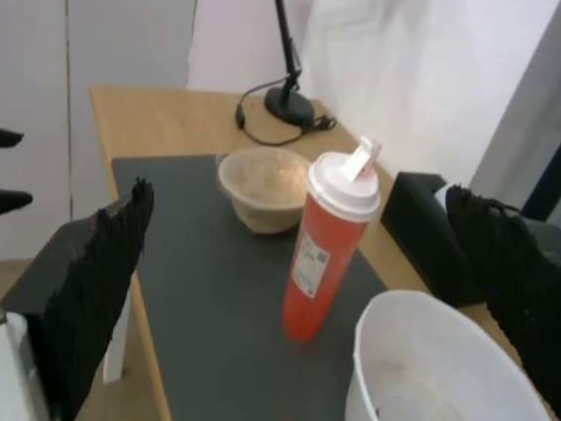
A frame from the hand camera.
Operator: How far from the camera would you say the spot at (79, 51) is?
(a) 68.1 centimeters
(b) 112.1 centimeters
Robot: (b)
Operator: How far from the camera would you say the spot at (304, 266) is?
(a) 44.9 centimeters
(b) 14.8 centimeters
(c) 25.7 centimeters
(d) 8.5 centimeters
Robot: (a)
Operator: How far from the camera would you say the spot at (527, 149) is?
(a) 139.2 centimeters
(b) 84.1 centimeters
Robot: (b)
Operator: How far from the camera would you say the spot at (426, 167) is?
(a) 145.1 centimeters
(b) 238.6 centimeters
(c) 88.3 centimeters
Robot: (c)
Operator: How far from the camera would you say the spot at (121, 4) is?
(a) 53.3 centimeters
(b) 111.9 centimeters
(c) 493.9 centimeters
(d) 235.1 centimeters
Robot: (b)
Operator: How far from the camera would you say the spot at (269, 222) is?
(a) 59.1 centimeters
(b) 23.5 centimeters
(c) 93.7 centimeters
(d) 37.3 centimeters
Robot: (a)
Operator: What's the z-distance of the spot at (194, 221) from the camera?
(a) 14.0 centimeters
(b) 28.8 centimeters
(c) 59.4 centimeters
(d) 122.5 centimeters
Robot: (c)
